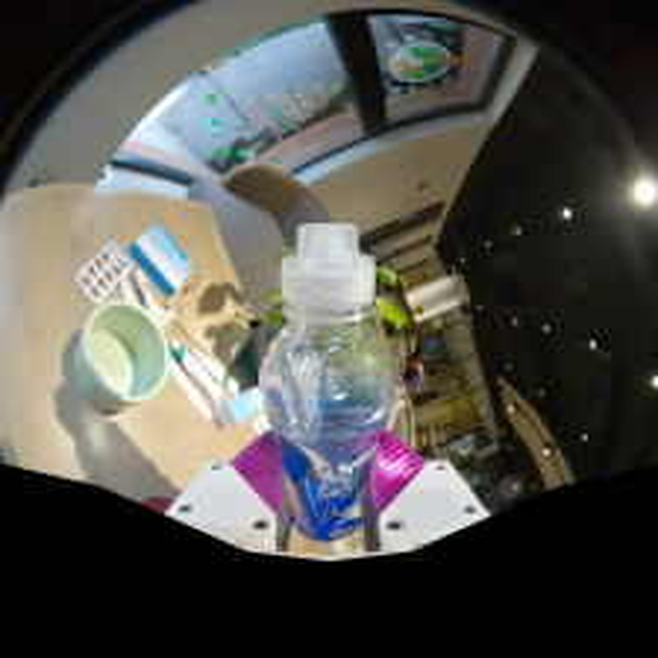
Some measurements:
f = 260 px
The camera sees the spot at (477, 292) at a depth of 4655 mm.
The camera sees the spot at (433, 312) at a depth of 5011 mm.
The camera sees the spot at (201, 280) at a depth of 368 mm.
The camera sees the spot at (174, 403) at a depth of 286 mm.
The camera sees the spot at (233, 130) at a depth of 891 mm.
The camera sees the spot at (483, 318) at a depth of 5204 mm.
